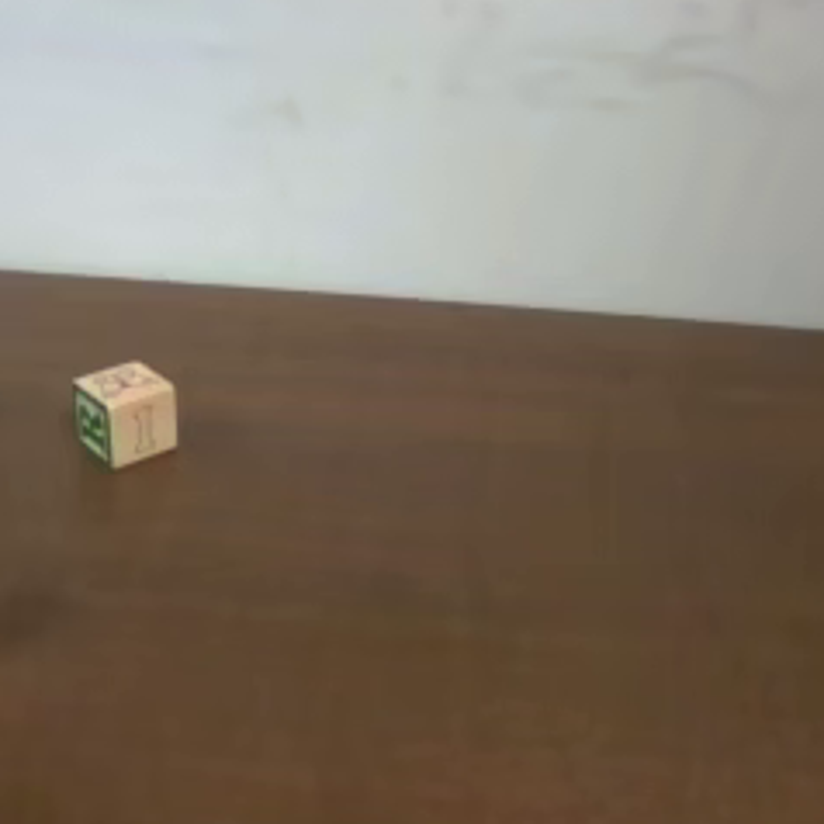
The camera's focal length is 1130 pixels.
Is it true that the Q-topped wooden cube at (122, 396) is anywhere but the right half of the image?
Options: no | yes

yes

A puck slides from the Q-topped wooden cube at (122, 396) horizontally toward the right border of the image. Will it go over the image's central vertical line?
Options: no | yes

yes

